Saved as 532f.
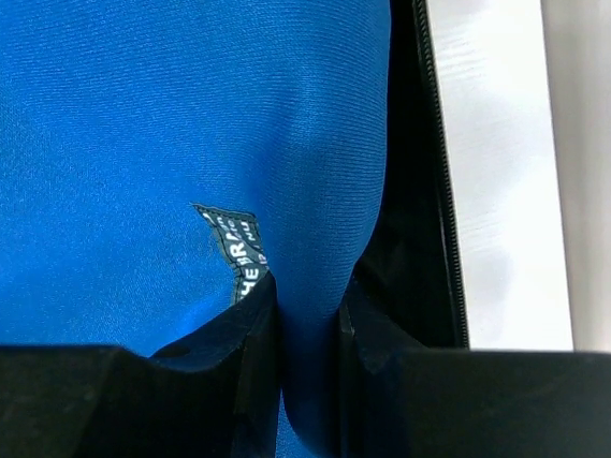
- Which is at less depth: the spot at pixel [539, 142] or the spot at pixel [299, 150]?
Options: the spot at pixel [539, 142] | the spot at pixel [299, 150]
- the spot at pixel [299, 150]
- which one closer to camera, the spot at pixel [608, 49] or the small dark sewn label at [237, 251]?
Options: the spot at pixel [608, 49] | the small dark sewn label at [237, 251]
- the small dark sewn label at [237, 251]
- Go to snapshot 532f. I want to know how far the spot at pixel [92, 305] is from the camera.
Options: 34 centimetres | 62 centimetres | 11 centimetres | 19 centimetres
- 19 centimetres
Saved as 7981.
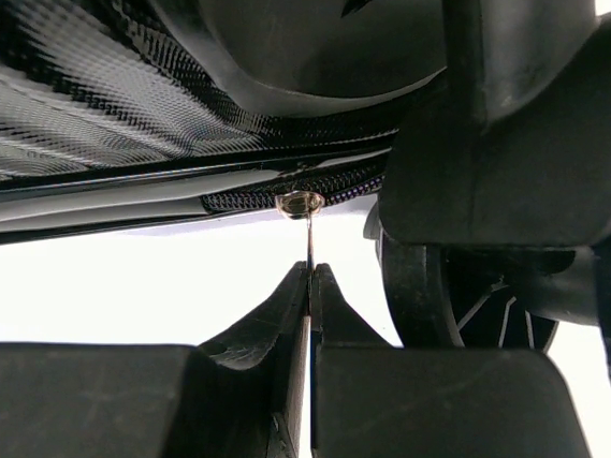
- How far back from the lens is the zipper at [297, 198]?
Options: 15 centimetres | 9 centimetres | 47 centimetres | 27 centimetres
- 15 centimetres
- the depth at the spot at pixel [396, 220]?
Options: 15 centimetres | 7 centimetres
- 7 centimetres
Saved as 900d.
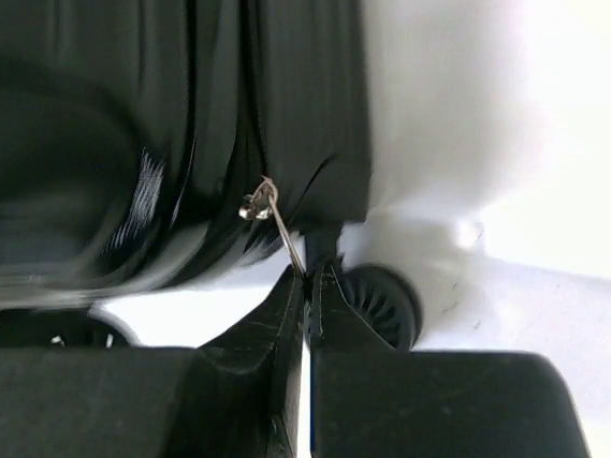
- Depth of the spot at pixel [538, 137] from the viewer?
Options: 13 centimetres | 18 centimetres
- 18 centimetres
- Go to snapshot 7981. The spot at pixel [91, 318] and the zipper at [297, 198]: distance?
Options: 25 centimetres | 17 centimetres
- 17 centimetres
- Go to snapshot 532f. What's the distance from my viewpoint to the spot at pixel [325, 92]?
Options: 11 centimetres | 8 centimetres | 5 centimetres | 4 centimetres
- 11 centimetres
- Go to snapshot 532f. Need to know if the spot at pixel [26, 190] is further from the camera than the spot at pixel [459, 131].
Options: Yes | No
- No
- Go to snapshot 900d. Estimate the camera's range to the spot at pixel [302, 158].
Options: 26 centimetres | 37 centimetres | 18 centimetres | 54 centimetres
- 18 centimetres
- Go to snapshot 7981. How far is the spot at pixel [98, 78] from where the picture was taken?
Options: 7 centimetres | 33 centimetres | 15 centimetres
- 7 centimetres
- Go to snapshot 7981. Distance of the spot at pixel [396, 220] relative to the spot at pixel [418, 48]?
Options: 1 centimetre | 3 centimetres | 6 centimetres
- 6 centimetres
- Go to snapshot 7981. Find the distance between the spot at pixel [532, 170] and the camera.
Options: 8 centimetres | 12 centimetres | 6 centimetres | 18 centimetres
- 6 centimetres
